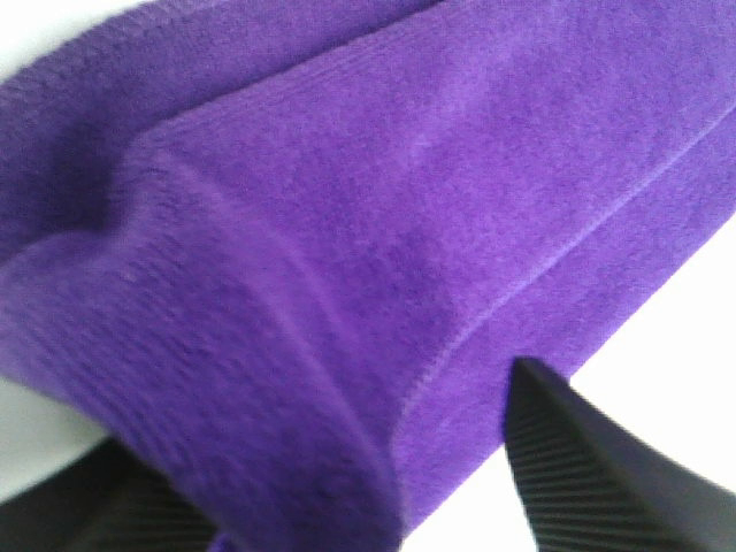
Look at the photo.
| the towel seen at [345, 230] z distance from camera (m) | 0.120 |
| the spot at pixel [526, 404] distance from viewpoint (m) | 0.106 |
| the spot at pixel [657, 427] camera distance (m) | 0.198 |
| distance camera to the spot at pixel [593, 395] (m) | 0.179 |
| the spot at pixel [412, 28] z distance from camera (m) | 0.127 |
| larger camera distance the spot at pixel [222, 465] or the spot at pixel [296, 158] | spot at pixel [296, 158] |
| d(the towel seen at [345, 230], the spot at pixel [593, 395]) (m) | 0.108 |
